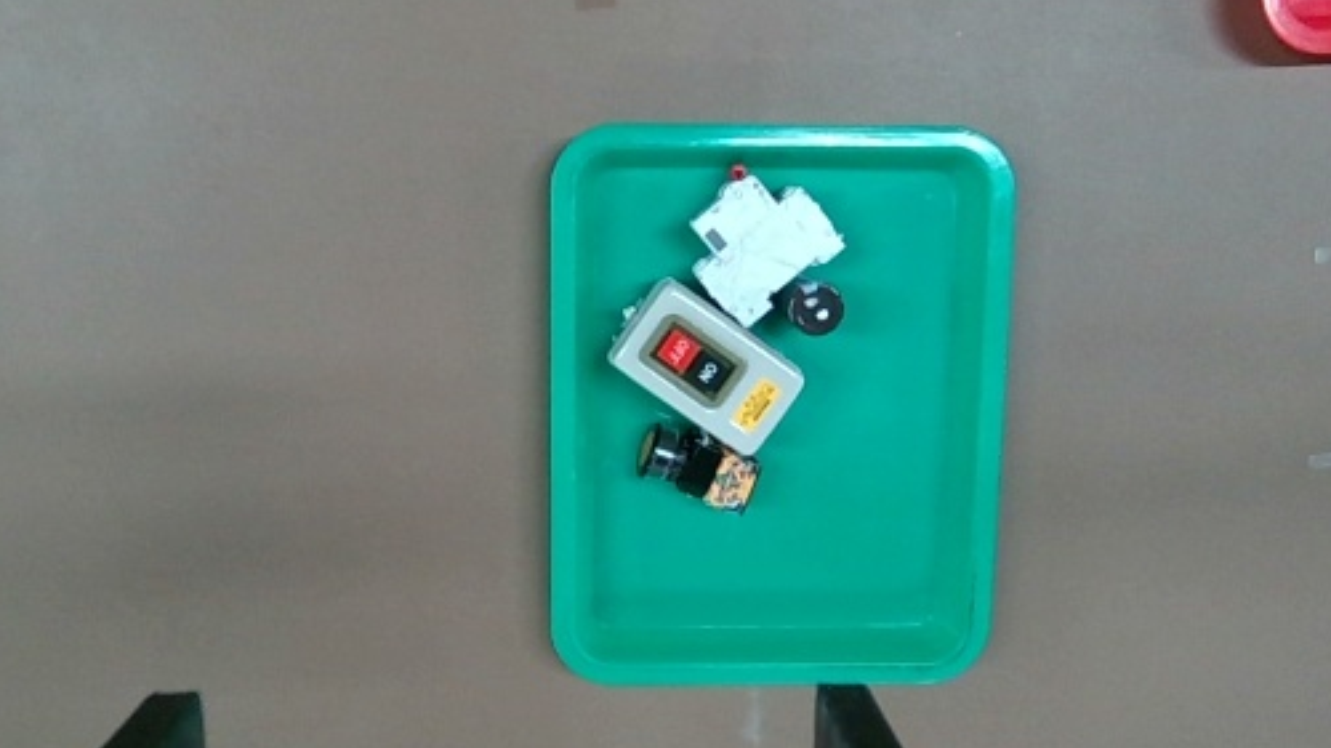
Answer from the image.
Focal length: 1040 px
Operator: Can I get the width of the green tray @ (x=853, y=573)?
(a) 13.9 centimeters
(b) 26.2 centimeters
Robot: (b) 26.2 centimeters
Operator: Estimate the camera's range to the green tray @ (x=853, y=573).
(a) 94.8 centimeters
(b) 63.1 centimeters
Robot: (b) 63.1 centimeters
